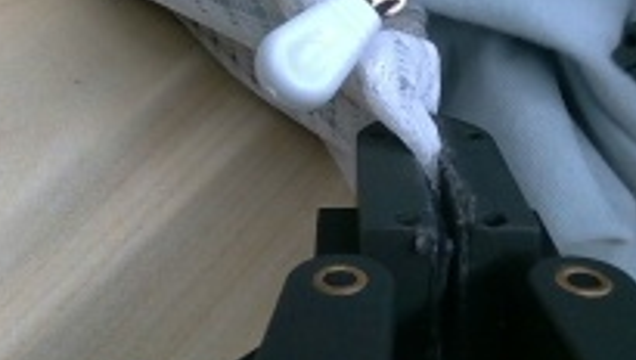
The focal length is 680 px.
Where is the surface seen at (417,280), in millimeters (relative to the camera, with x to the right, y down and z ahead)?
(11, 11, 76)

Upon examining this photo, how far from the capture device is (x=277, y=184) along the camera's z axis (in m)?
0.14

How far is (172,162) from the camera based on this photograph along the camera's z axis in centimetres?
13.9

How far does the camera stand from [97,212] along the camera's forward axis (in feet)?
0.43

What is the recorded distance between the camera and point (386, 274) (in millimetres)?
69

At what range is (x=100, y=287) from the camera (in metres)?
0.13

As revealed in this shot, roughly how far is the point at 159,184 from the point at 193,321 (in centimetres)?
2.8

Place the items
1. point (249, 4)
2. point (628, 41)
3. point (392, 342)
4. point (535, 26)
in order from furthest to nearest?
1. point (628, 41)
2. point (535, 26)
3. point (249, 4)
4. point (392, 342)

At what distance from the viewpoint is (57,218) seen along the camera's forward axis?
12.9 centimetres

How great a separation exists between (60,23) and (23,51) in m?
0.01

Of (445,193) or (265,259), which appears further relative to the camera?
(265,259)

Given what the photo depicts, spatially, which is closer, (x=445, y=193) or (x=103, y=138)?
(x=445, y=193)

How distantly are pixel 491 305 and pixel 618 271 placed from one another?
0.56 inches

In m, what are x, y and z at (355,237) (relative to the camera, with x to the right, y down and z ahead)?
(0.005, 0.007, 0.083)

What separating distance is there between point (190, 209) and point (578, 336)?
0.09m

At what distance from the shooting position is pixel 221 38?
142 mm

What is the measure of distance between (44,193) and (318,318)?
0.279 feet

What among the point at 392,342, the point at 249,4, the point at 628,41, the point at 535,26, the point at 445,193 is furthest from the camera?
the point at 628,41

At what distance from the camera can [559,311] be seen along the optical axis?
0.06m

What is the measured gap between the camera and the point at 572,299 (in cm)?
6.6

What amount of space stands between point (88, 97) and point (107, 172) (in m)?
0.02

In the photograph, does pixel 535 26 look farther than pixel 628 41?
No

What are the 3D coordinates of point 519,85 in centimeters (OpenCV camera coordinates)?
(4.0, -1.9, 12.9)
